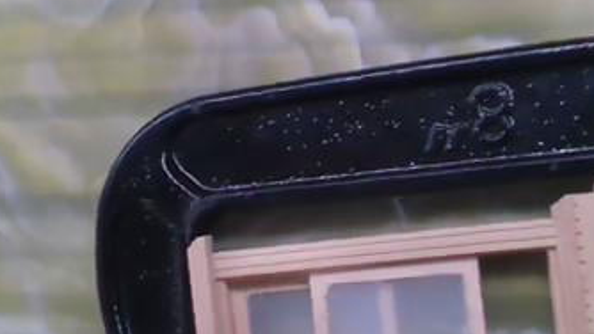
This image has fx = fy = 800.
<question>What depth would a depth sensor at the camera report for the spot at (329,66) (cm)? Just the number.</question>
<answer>30.0</answer>
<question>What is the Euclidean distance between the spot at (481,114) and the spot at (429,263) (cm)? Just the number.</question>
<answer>5.4</answer>
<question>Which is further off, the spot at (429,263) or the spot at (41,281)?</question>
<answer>spot at (41,281)</answer>
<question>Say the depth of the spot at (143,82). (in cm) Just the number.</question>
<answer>31.8</answer>
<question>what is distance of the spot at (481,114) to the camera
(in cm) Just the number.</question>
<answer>27.5</answer>
